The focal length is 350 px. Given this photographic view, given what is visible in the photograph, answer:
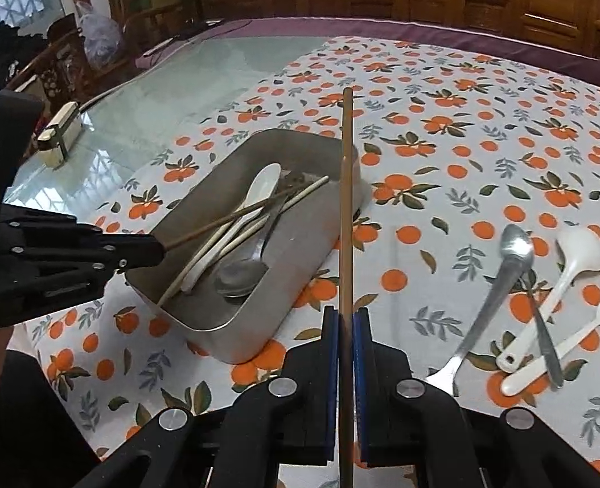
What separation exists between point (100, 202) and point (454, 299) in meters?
0.455

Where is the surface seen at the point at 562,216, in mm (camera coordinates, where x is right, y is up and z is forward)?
(245, 24, 263)

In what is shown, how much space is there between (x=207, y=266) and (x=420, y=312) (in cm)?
18.4

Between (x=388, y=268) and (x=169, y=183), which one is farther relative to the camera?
(x=169, y=183)

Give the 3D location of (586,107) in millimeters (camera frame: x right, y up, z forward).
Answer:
(434, 211, 376)

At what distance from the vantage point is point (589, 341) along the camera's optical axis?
0.611 feet

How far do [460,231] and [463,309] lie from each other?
7.7 cm

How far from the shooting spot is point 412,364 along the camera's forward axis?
8.56 inches

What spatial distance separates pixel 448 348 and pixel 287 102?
1.376 ft

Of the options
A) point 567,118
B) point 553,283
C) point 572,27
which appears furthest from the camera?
point 572,27

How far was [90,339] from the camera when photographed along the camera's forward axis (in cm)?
28.3

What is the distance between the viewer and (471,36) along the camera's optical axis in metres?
0.903

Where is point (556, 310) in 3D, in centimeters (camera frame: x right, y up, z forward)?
(19.1, -5.3, 21.0)

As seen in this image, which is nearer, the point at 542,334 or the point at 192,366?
the point at 542,334

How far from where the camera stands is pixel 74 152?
597mm

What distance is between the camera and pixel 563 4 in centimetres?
70.2

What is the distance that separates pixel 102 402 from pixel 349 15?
1.513 m

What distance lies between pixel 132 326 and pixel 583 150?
0.530 m

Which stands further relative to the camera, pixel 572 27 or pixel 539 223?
pixel 572 27

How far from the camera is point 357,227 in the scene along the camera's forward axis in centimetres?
30.8

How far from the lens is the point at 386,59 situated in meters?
0.560

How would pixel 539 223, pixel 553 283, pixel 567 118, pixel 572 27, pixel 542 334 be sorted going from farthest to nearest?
pixel 572 27 → pixel 567 118 → pixel 539 223 → pixel 553 283 → pixel 542 334

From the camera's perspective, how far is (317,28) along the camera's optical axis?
45.16 inches
